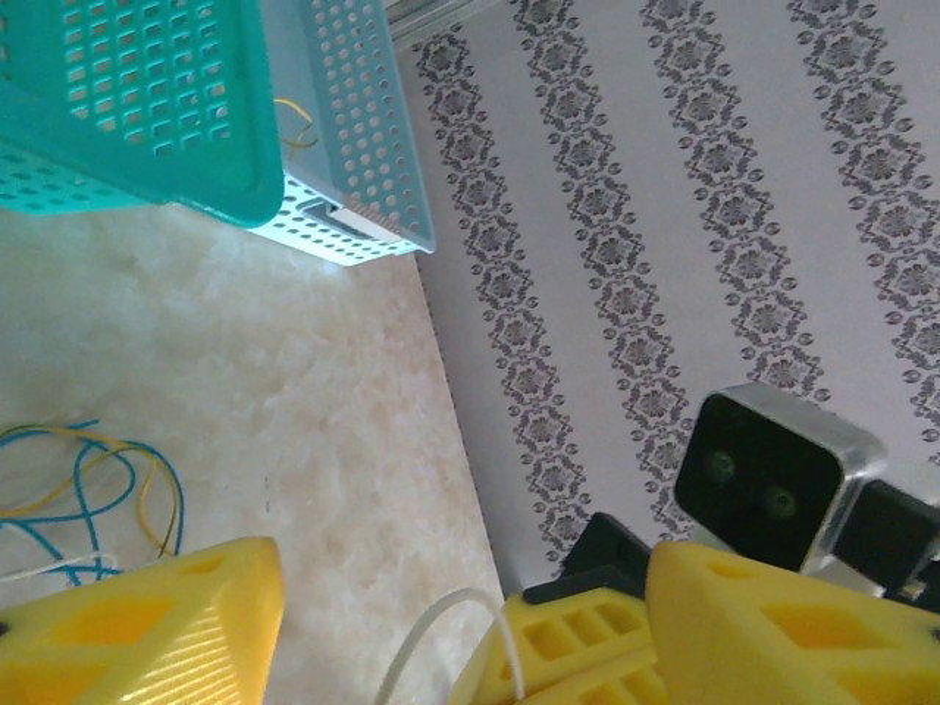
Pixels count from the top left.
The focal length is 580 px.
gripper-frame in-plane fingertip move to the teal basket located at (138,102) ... 15 centimetres to the left, 6 centimetres up
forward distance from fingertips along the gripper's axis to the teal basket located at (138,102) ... 21 centimetres
